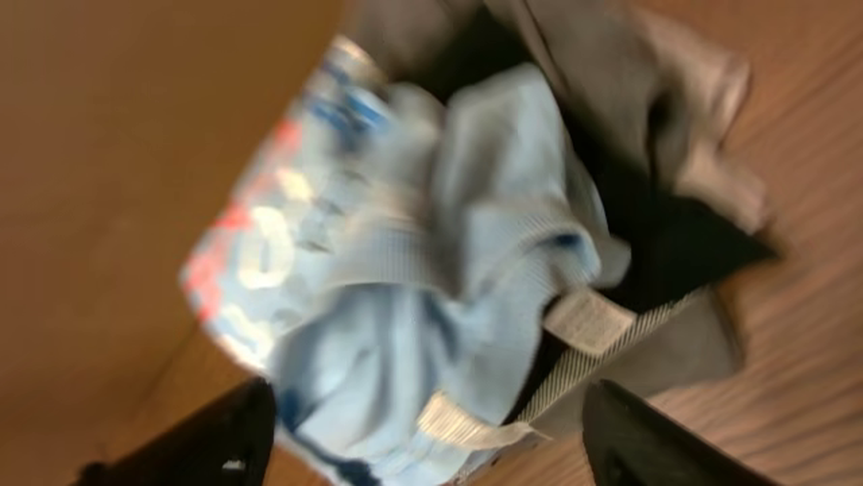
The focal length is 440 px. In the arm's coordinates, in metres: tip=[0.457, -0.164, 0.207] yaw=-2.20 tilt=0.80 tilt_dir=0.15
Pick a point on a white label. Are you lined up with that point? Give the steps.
White label: pixel (588, 321)
Where the gripper would land, going straight down: (584, 347)
Gap right in the image ≈ 0.003 m
Gap up in the image ≈ 0.011 m
Image right, in the arm's axes = (cos(yaw), sin(yaw)) = (cos(-2.20), sin(-2.20)) = (-0.589, -0.808)
Image up, in the arm's axes = (-sin(yaw), cos(yaw)) = (0.808, -0.589)
Move = gap right × image right + gap up × image up = 0.003 × (-0.589, -0.808) + 0.011 × (0.808, -0.589) = (0.007, -0.009) m
New position = tip + move = (0.457, -0.164) + (0.007, -0.009) = (0.464, -0.173) m
Distance to move = √(0.007² + (-0.009)²) = 0.011 m
Lined up (within 0.02 m)? 0.011 < 0.02, so yes
